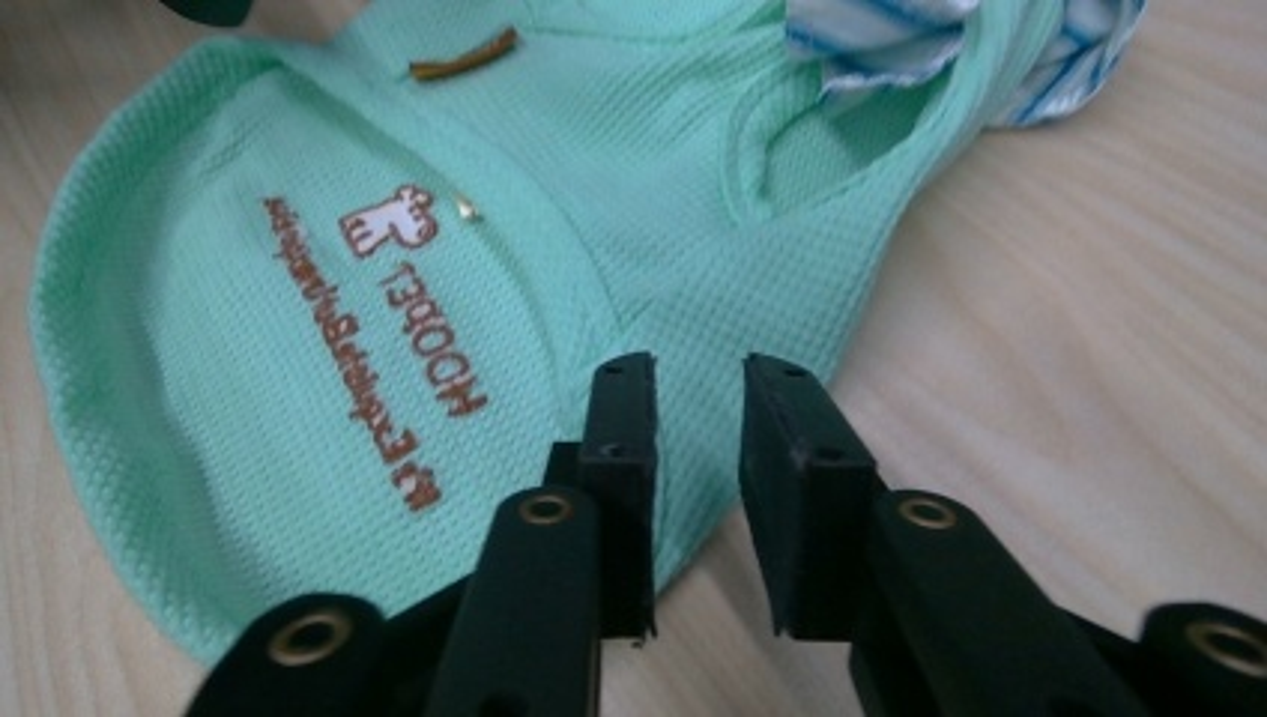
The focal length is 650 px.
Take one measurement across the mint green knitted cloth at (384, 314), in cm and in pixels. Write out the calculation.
Actual size ≈ 18.0 cm
Edge pixels: (42, 372), (888, 231)
Apparent size = √((888 - 42)² + (372 - 231)²) = 858 px
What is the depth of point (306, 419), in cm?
14.6
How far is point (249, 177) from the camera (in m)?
0.178
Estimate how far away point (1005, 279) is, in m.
0.145
